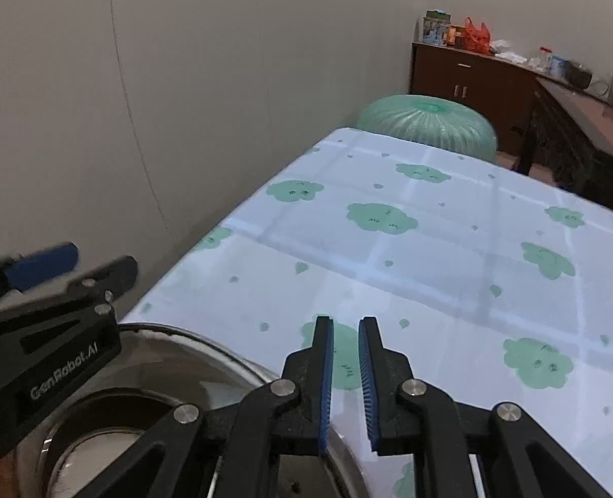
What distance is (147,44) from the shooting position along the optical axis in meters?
0.385

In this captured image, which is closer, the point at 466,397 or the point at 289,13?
the point at 466,397

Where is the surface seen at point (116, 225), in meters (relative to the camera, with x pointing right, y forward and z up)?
(-0.330, 0.468, 0.039)

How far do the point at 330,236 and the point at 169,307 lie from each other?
16.2 centimetres

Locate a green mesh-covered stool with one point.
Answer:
[432, 119]

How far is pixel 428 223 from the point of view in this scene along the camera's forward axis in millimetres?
300

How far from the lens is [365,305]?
0.773ft

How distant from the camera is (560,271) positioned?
23.8cm

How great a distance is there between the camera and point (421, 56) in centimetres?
194.8

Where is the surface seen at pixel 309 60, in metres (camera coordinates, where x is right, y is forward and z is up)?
(-0.003, 0.833, 0.577)

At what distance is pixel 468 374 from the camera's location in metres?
0.184

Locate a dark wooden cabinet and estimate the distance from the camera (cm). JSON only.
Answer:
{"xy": [469, 83], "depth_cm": 188.9}

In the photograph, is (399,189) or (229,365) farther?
(399,189)

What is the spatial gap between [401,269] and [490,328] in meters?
0.092

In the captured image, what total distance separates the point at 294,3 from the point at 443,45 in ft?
6.201

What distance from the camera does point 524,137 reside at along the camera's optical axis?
1.188 metres

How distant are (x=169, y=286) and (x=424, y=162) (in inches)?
13.71

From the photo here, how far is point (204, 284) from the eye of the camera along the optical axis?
264mm

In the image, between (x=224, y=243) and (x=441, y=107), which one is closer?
(x=224, y=243)
